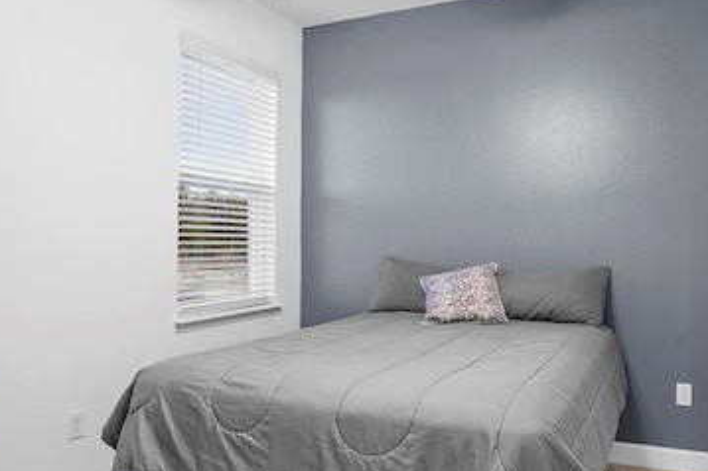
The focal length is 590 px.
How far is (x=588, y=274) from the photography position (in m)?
3.19

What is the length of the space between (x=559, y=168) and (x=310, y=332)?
1.77 meters

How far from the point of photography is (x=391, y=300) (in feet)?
11.8

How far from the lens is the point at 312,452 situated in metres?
1.68

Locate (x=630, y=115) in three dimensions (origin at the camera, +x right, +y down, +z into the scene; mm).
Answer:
(1553, -672, 3286)

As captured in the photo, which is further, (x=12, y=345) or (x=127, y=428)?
(x=12, y=345)

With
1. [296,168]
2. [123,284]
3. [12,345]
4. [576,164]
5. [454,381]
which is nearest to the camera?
[454,381]

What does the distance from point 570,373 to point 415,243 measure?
1.94 meters

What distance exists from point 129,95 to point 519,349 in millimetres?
2132

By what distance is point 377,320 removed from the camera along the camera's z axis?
10.7 feet

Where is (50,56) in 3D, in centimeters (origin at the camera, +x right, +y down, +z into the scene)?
(-125, -74, 254)

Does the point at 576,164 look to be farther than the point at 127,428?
Yes

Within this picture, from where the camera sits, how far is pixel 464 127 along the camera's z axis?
374 centimetres

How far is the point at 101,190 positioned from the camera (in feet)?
9.03

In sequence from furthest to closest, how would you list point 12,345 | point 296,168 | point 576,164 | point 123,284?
point 296,168, point 576,164, point 123,284, point 12,345

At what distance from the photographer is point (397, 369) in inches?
78.0

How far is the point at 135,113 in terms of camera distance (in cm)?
292

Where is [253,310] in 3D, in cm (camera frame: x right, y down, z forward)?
(-63, 48, 375)

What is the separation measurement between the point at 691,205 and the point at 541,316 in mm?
1003

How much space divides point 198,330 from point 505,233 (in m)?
1.89

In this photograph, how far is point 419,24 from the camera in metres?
3.89

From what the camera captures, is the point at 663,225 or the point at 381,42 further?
the point at 381,42

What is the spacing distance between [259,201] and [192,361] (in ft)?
6.35
